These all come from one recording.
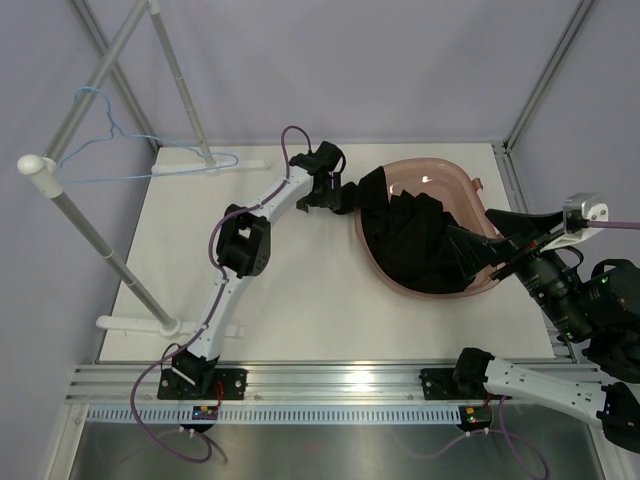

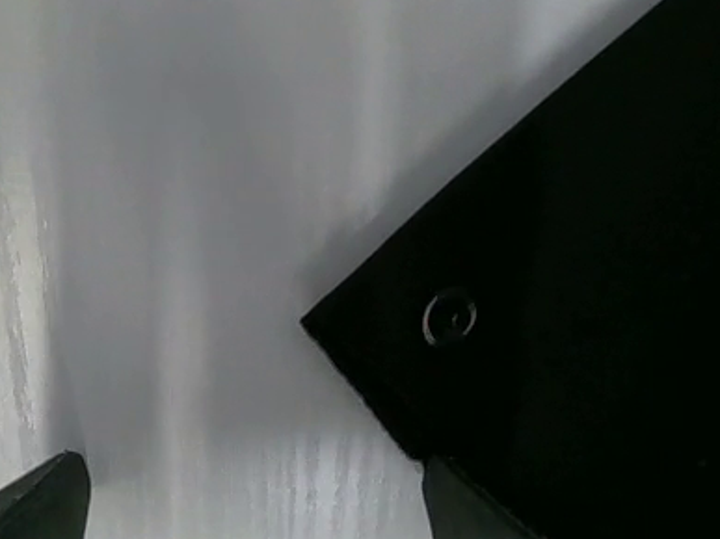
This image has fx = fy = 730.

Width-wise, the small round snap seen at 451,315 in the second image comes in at 0.010m.
